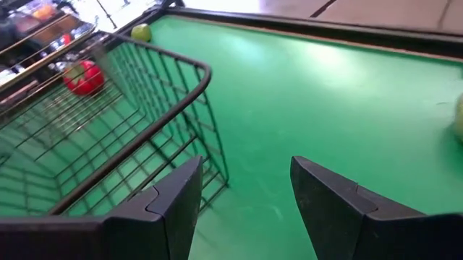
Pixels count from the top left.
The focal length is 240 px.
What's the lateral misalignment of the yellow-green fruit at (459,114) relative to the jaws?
168 millimetres to the right
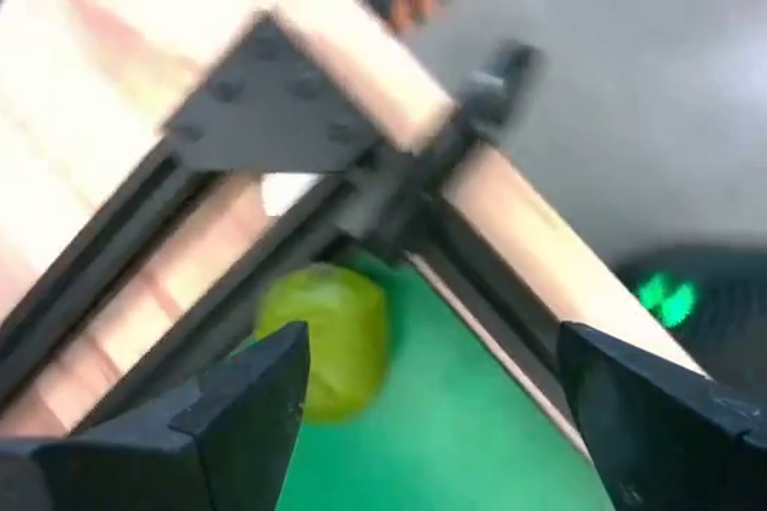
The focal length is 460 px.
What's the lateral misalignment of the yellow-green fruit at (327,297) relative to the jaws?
30 millimetres to the left
